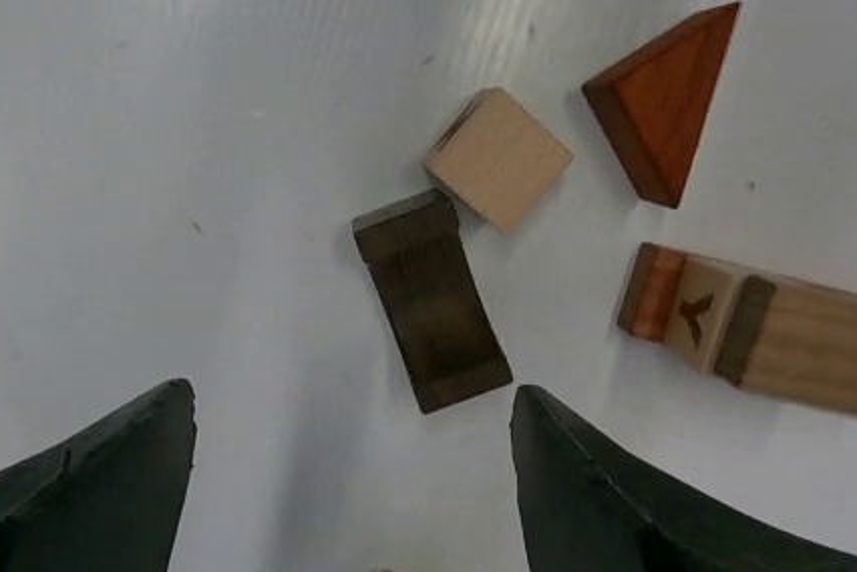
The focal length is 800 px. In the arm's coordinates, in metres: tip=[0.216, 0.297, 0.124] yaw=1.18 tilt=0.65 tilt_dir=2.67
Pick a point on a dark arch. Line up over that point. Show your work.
Dark arch: at (433, 307)
Where the gripper would land: (345, 282)
Offset right in the image: about 0.027 m
Offset up in the image: about -0.005 m
Image right, in the arm's axes = (cos(yaw), sin(yaw)) = (cos(1.18), sin(1.18)) = (0.381, 0.925)
Image up, in the arm's axes = (-sin(yaw), cos(yaw)) = (-0.925, 0.381)
Move = offset right * image right + offset up * image up = 0.027 * (0.381, 0.925) + (-0.005) * (-0.925, 0.381) = (0.015, 0.023) m
Goal = tip + move = (0.216, 0.297) + (0.015, 0.023) = (0.231, 0.320) m
Length of the move = sqrt(0.015^2 + 0.023^2) = 0.027 m
Lined up to begin with (within 0.02 m)? 0.027 >= 0.02, so no
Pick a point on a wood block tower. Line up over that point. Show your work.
Wood block tower: at (815, 353)
Where the gripper would land: (345, 282)
Offset right in the image: about 0.124 m
Offset up in the image: about -0.009 m
Image right, in the arm's axes = (cos(yaw), sin(yaw)) = (cos(1.18), sin(1.18)) = (0.381, 0.925)
Image up, in the arm's axes = (-sin(yaw), cos(yaw)) = (-0.925, 0.381)
Move = offset right * image right + offset up * image up = 0.124 * (0.381, 0.925) + (-0.009) * (-0.925, 0.381) = (0.056, 0.111) m
Goal = tip + move = (0.216, 0.297) + (0.056, 0.111) = (0.272, 0.408) m
Length of the move = sqrt(0.056^2 + 0.111^2) = 0.124 m
Lined up to begin with (within 0.02 m)? 0.124 >= 0.02, so no
